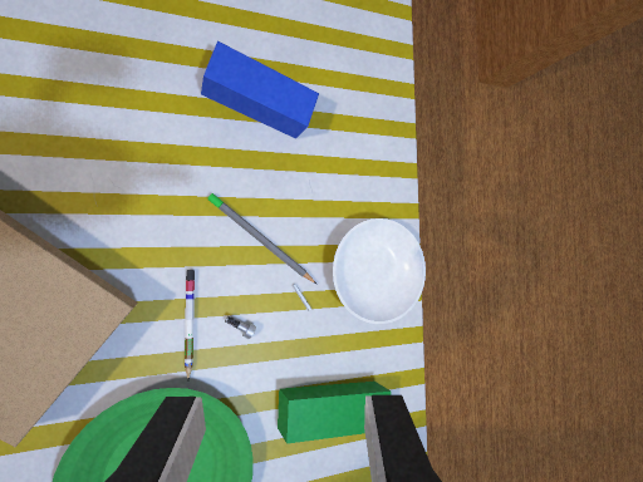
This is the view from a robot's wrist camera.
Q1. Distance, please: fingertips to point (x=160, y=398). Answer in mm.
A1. 303 mm.

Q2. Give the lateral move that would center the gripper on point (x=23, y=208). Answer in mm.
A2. 254 mm to the left.

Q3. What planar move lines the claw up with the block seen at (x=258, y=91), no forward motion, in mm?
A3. 52 mm to the left, 99 mm up.

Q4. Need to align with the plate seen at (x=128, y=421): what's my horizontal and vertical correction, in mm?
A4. 166 mm to the left, 190 mm down.

